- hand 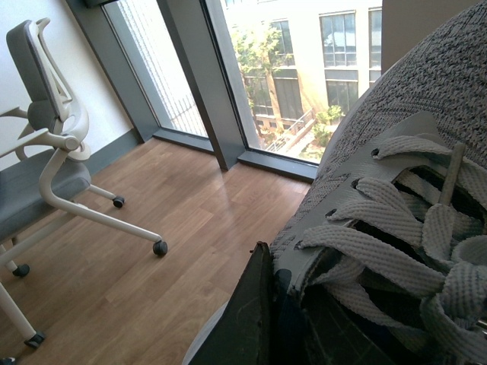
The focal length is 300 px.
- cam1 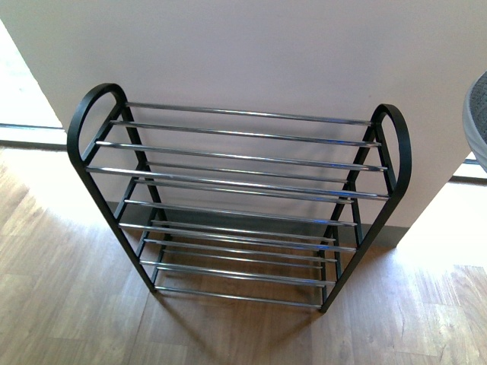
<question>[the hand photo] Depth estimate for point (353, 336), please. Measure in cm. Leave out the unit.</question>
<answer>6.1</answer>
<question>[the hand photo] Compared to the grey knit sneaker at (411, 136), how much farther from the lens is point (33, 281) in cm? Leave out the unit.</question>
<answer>114.9</answer>
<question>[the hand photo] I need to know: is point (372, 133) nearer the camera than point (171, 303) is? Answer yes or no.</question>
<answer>Yes</answer>
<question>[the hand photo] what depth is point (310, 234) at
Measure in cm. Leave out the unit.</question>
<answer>7.5</answer>
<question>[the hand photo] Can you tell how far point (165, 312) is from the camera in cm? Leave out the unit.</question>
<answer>95.2</answer>
